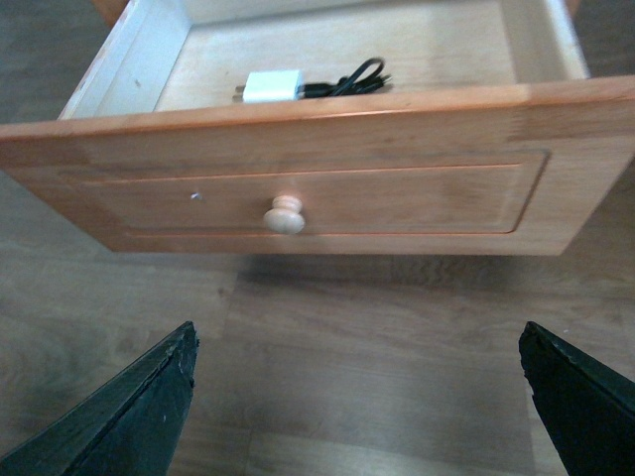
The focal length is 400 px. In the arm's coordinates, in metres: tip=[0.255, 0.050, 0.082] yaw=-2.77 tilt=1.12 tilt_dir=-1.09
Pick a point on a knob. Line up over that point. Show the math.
Knob: pixel (284, 216)
Where the gripper would land: (401, 465)
Offset right in the image: about -0.048 m
Offset up in the image: about 0.110 m
Image right, in the arm's axes = (cos(yaw), sin(yaw)) = (cos(-2.77), sin(-2.77)) = (-0.932, -0.363)
Image up, in the arm's axes = (-sin(yaw), cos(yaw)) = (0.363, -0.932)
Move = offset right * image right + offset up * image up = -0.048 * (-0.932, -0.363) + 0.110 * (0.363, -0.932) = (0.085, -0.085) m
Target = tip + move = (0.255, 0.050) + (0.085, -0.085) = (0.340, -0.035) m
Length of the move = sqrt(0.085^2 + (-0.085)^2) = 0.120 m
Already lined up (within 0.02 m)? 0.120 >= 0.02, so no
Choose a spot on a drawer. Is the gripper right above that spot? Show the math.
Drawer: pixel (398, 199)
Where the gripper would land: (401, 465)
Offset right in the image: about 0.021 m
Offset up in the image: about 0.117 m
Image right, in the arm's axes = (cos(yaw), sin(yaw)) = (cos(-2.77), sin(-2.77)) = (-0.932, -0.363)
Image up, in the arm's axes = (-sin(yaw), cos(yaw)) = (0.363, -0.932)
Move = offset right * image right + offset up * image up = 0.021 * (-0.932, -0.363) + 0.117 * (0.363, -0.932) = (0.023, -0.117) m
Target = tip + move = (0.255, 0.050) + (0.023, -0.117) = (0.278, -0.067) m
Length of the move = sqrt(0.023^2 + (-0.117)^2) = 0.119 m
Lined up (within 0.02 m)? 0.119 >= 0.02, so no
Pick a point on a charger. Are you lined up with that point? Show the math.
Charger: pixel (272, 85)
Where the gripper would land: (401, 465)
Offset right in the image: about -0.073 m
Offset up in the image: about 0.269 m
Image right, in the arm's axes = (cos(yaw), sin(yaw)) = (cos(-2.77), sin(-2.77)) = (-0.932, -0.363)
Image up, in the arm's axes = (-sin(yaw), cos(yaw)) = (0.363, -0.932)
Move = offset right * image right + offset up * image up = -0.073 * (-0.932, -0.363) + 0.269 * (0.363, -0.932) = (0.166, -0.224) m
Target = tip + move = (0.255, 0.050) + (0.166, -0.224) = (0.421, -0.174) m
Length of the move = sqrt(0.166^2 + (-0.224)^2) = 0.279 m
Lined up (within 0.02 m)? 0.279 >= 0.02, so no
